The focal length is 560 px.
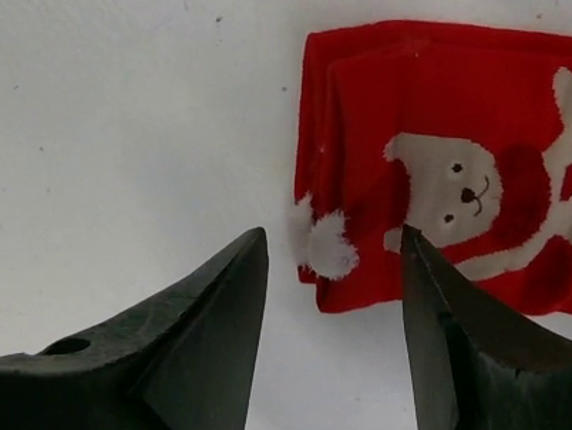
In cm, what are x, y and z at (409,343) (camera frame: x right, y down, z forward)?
(2.9, 3.0, 13.0)

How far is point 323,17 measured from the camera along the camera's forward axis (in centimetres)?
14.1

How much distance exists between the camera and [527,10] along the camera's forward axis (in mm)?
137

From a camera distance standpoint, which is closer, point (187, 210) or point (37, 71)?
point (37, 71)

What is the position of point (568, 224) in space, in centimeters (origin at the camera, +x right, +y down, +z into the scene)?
(8.2, 0.3, 15.4)

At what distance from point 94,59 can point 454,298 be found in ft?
0.366

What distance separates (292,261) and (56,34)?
9.3cm

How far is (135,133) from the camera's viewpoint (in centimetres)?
16.1

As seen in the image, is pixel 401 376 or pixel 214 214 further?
pixel 401 376

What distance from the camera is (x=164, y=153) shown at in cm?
16.4

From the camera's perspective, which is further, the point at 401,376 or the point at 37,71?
the point at 401,376

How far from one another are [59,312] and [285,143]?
0.318 feet

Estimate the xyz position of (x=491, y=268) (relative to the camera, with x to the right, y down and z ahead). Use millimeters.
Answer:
(63, 16, 166)

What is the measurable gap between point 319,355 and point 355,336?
0.015 metres

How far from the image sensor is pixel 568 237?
0.513 ft

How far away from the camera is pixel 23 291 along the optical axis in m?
0.191

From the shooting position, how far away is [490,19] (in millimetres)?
139

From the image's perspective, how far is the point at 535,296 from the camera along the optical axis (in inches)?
6.66

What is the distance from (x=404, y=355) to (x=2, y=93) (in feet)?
0.497

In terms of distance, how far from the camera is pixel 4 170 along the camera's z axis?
0.169 m

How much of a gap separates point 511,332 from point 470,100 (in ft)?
0.254

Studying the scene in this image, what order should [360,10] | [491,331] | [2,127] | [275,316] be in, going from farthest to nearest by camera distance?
[275,316], [2,127], [360,10], [491,331]

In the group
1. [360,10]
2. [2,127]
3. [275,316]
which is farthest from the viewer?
[275,316]
